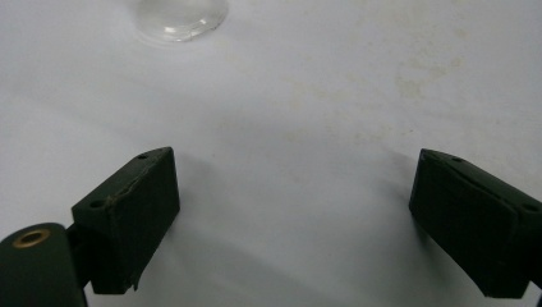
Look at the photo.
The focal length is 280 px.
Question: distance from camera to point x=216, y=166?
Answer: That's 4.2 inches.

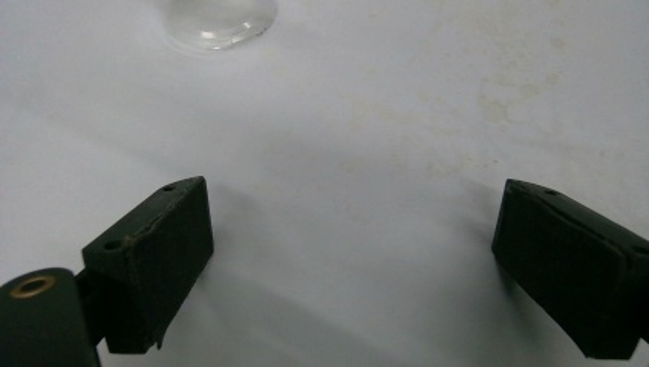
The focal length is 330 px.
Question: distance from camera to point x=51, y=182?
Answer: That's 4.3 inches.

